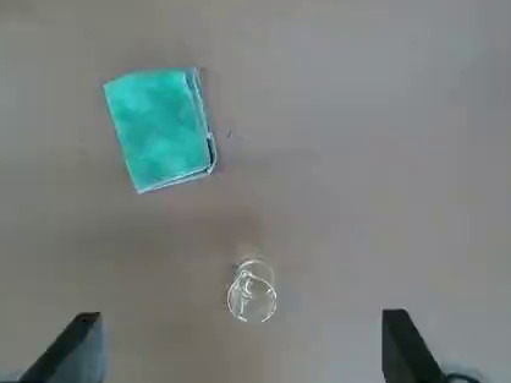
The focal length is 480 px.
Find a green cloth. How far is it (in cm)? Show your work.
Pixel: (155, 105)
Opposite edges: (148, 71), (173, 182)
Size in pixels = sqrt((173 - 148)^2 + (182 - 71)^2) = 114 px
Actual size: about 14.5 cm
Depth = focal length * actual size / size in pixels = 480 * 14.5 / 114 = 61.1 cm
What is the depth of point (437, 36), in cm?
60.8
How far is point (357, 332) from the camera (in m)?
0.647
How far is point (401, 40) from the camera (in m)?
0.609
